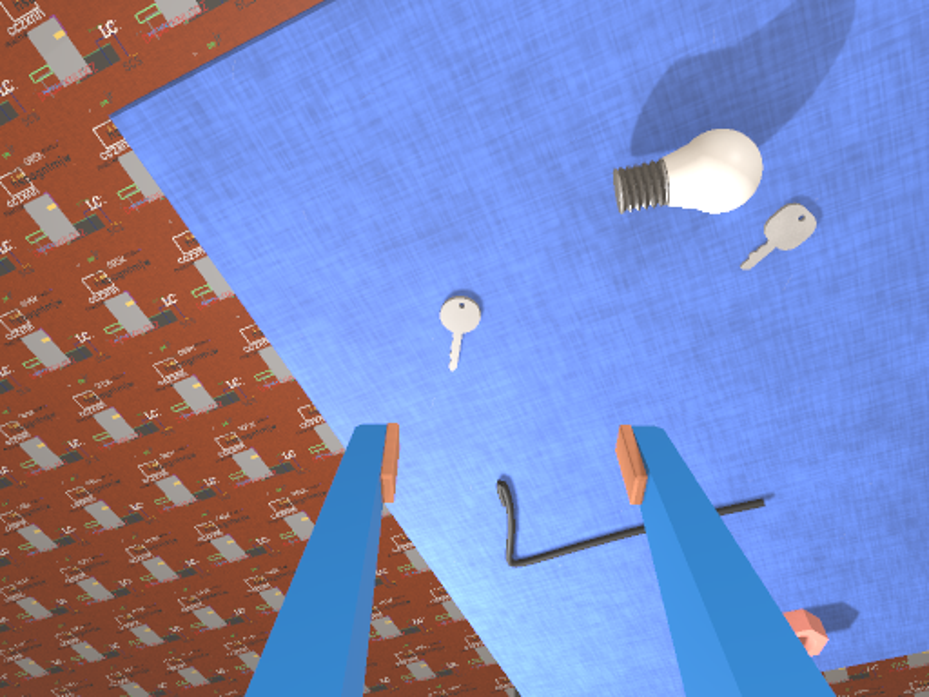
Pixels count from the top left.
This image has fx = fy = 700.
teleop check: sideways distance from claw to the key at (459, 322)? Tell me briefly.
From here, 0.9 cm left.
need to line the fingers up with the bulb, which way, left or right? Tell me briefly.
Going by the photo, right.
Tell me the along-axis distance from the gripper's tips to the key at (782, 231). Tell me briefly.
Still 28.0 cm.
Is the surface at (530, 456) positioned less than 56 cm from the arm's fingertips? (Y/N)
Y
